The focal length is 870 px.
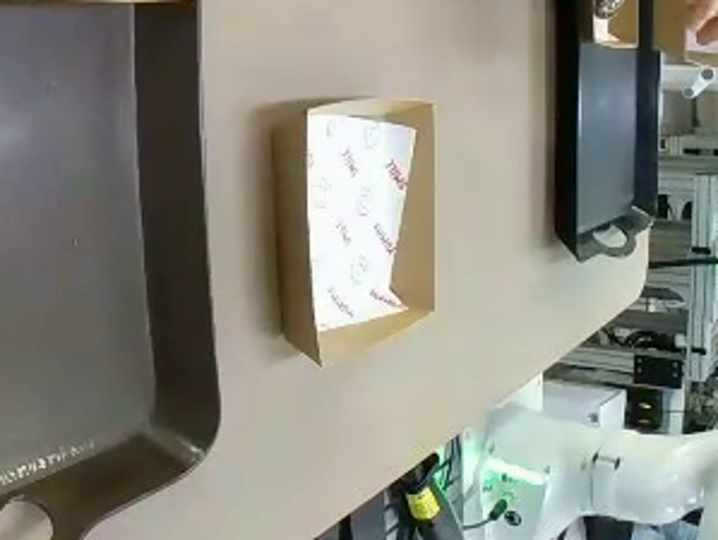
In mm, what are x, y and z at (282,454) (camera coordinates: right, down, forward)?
(-47, 108, 503)

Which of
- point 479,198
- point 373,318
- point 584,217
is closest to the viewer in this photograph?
point 373,318

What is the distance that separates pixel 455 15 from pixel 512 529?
68.8cm

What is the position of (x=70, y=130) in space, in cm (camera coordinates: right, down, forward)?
(-12.5, -5.9, 36.0)

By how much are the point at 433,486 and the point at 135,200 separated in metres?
0.598

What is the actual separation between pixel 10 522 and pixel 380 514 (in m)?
0.561

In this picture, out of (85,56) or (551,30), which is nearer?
(85,56)

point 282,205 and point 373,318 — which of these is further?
point 373,318

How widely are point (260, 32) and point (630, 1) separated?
0.538 metres

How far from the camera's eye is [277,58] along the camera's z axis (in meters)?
0.468

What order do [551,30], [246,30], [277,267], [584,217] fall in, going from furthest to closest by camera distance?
[584,217] > [551,30] > [277,267] > [246,30]

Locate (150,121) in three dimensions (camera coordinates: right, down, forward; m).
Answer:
(-0.097, -0.068, 0.388)

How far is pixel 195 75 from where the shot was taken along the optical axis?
1.253ft

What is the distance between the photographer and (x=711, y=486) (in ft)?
3.007

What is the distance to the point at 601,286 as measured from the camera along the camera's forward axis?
949 millimetres

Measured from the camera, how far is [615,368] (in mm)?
2531

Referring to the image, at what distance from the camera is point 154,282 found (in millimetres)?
404

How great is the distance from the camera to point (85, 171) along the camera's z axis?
0.368 m

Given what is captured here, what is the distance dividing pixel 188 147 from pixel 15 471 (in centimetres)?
16.2

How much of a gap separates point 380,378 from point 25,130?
32.0 centimetres

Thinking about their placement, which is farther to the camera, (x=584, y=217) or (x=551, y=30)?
(x=584, y=217)

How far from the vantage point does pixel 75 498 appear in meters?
0.362

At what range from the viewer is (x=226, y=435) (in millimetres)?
462
